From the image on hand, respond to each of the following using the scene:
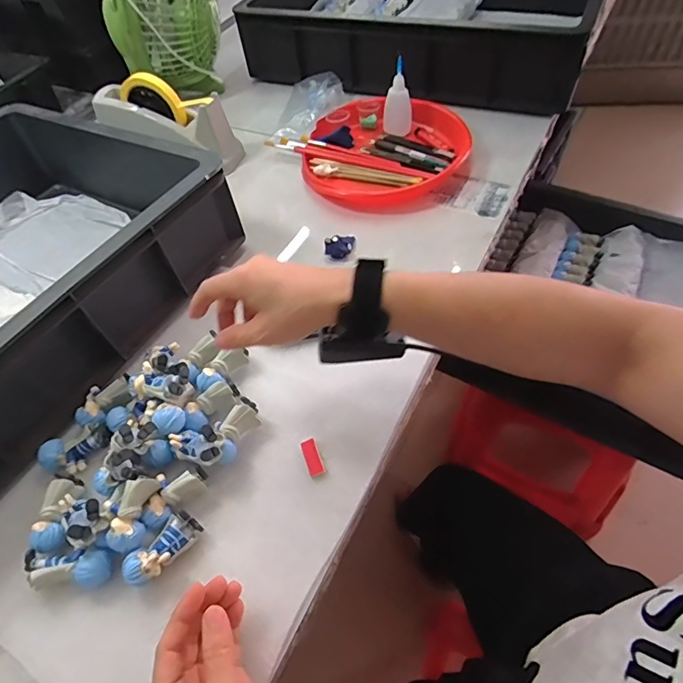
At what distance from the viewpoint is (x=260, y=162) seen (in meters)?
0.725

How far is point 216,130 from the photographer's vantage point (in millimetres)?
684

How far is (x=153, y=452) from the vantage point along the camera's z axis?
415 millimetres

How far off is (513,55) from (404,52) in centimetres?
17.2

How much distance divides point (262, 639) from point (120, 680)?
105mm

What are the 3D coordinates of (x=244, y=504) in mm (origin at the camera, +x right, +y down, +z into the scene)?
(-83, 141, 402)

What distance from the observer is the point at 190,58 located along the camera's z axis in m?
0.780

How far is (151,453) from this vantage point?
414 mm

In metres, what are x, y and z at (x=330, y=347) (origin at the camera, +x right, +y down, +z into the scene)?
(-0.009, 0.005, 0.380)

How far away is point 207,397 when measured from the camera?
0.440 metres

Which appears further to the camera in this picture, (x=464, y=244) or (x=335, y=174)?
(x=335, y=174)

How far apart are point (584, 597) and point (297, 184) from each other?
659 mm

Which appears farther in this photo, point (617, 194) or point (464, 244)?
point (617, 194)

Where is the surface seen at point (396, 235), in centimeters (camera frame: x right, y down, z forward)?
(6.9, -13.4, 58.7)

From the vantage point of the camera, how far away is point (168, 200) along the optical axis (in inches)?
18.66

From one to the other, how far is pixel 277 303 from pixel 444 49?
0.595 metres

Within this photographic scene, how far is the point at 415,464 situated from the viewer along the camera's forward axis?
1.100 m

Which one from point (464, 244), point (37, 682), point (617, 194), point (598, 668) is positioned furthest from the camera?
point (617, 194)

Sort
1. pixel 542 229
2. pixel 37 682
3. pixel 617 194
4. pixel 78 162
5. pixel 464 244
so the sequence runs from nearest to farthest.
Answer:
pixel 37 682 → pixel 464 244 → pixel 78 162 → pixel 542 229 → pixel 617 194

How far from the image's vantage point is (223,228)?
0.585 meters

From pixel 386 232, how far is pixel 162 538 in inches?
16.41

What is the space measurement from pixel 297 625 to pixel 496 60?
0.755m

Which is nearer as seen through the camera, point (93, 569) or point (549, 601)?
point (93, 569)
